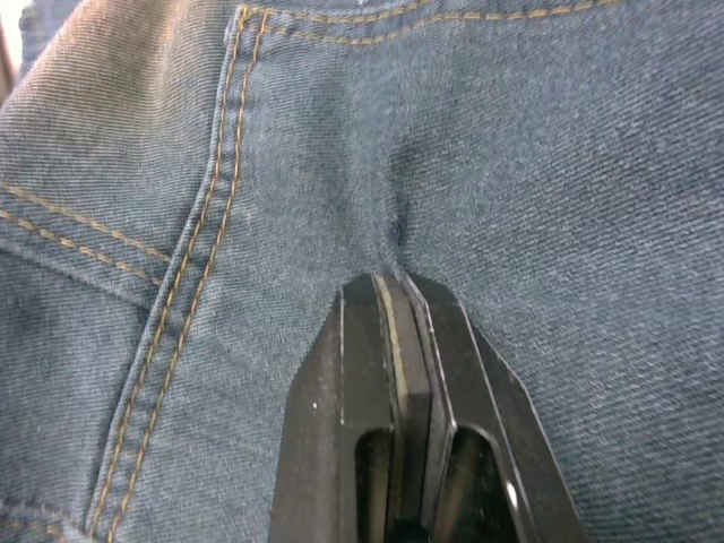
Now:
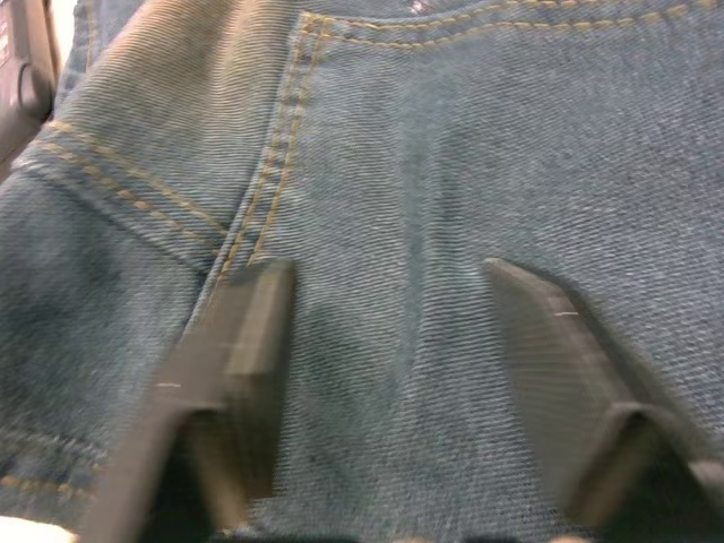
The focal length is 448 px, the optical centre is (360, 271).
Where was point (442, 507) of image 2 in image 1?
out of view
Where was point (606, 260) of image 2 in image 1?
moved
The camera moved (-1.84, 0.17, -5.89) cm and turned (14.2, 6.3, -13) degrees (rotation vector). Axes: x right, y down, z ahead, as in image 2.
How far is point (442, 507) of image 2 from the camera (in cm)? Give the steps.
Same point in image 1: out of view, so can't triangulate
Depth ≈ 8.9 cm
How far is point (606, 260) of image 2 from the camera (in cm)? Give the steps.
Same point in image 1: it moved, so can't triangulate
Depth ≈ 9.5 cm
